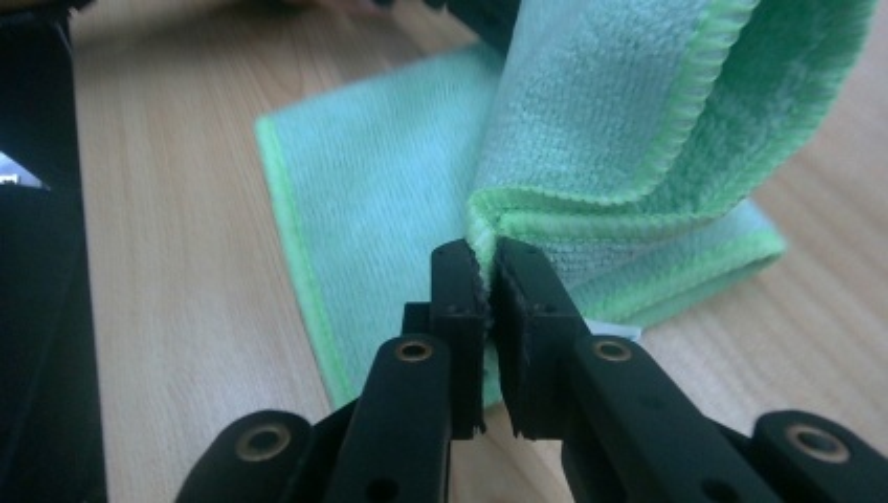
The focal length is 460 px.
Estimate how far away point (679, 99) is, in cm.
8.3
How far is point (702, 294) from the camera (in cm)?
12.2
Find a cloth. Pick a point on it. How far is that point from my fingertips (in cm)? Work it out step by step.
Where the fingertips would meet: pixel (479, 277), depth ≈ 11.2 cm
Cloth: pixel (589, 147), depth ≈ 9.6 cm
Forward = object depth - fingertip depth = 9.6 - 11.2 = -1.6 cm
Right of the fingertips ≈ 2.2 cm
Down from the fingertips ≈ -2.8 cm
Total distance = √(forward² + right² + down²) = √((-1.6)² + 2.2² + (-2.8)²) = 3.9 cm
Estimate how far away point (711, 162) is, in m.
0.10
